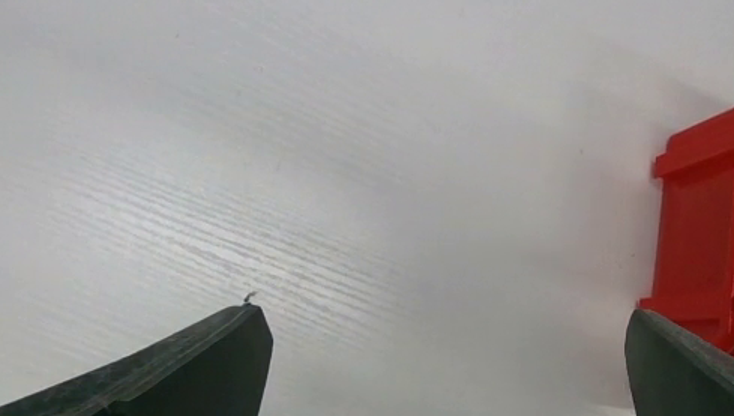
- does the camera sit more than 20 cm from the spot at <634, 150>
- yep
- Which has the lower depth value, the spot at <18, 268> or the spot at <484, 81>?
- the spot at <18, 268>
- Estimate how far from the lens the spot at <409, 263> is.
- 33.8 cm
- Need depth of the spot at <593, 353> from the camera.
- 35.1 cm
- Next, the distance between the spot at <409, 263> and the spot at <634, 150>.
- 16.3 cm
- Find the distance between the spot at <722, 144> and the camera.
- 32.7 cm
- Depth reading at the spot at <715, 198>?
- 32.9 cm
